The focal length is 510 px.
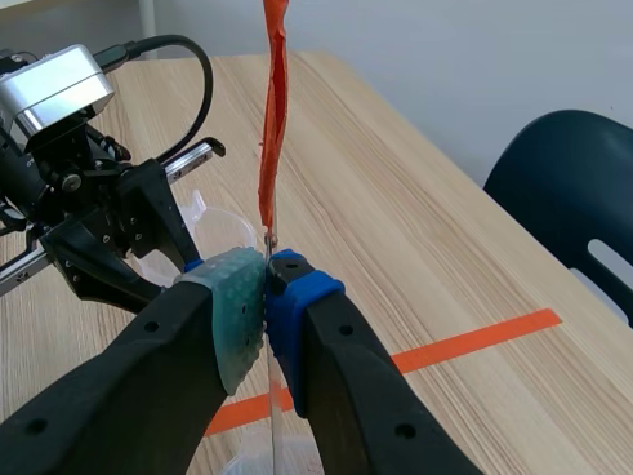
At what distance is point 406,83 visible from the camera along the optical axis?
1.14 meters

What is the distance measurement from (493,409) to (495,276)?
165 millimetres

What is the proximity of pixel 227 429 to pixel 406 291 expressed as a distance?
22.4 centimetres

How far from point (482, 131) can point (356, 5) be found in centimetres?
38.3

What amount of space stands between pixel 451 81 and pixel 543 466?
0.88m

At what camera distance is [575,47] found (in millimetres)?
943

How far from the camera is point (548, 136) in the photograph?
708mm

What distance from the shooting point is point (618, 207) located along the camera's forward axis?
642 millimetres

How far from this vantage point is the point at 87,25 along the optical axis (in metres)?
1.40

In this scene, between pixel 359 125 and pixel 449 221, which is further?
pixel 359 125

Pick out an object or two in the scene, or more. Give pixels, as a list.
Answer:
- orange strip [272,81]

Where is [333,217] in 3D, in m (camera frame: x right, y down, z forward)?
(0.019, -0.022, 0.580)

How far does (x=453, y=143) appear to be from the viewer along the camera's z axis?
116.4cm

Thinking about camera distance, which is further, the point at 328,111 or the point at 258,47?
the point at 258,47

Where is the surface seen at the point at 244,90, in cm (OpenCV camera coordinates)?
(-11.3, -22.8, 79.8)

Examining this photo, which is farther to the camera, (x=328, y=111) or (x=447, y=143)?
(x=447, y=143)

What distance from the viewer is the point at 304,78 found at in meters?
0.86

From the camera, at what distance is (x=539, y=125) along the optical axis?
2.360ft
